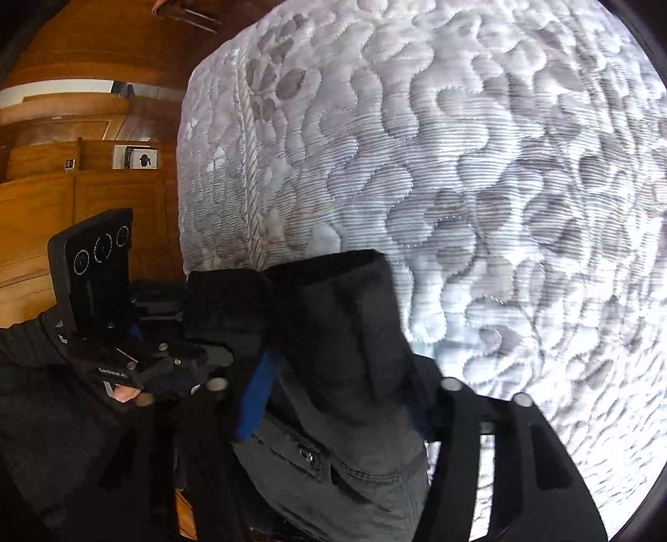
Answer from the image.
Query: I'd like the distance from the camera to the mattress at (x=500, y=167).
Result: 9.6 centimeters
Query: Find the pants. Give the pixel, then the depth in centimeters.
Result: (x=341, y=334), 9.9 centimeters
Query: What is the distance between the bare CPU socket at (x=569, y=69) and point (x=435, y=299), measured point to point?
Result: Bare CPU socket not visible
